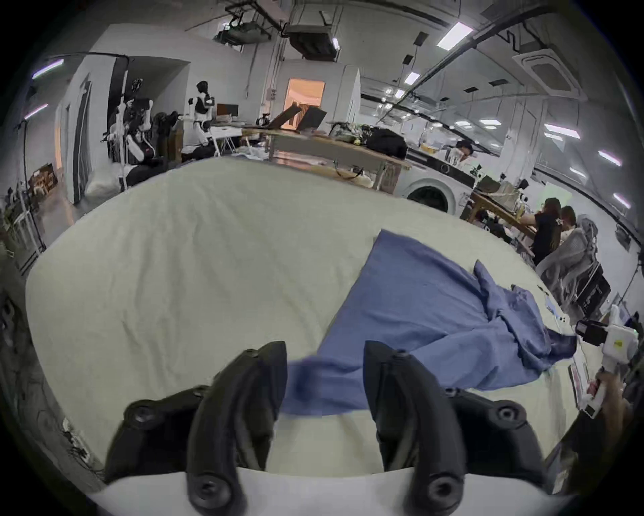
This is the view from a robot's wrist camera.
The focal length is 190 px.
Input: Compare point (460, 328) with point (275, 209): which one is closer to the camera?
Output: Point (460, 328) is closer to the camera.
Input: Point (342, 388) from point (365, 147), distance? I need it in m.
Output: It comes to 1.324 m.
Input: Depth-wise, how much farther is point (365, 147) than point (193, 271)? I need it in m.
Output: By about 0.868 m.
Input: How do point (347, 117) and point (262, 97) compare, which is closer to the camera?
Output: Pretty sure it's point (262, 97).
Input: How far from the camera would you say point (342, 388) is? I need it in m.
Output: It's about 0.172 m away.
